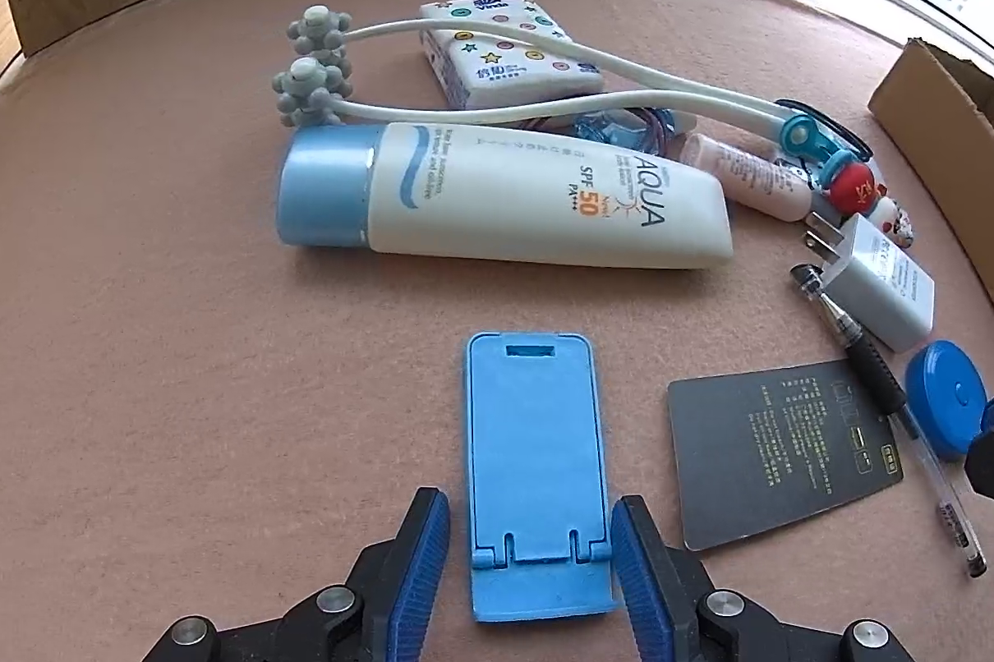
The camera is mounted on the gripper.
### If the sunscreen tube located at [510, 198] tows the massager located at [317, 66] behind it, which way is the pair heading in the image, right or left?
right

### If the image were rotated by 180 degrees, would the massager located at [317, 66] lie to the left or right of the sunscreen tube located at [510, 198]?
right

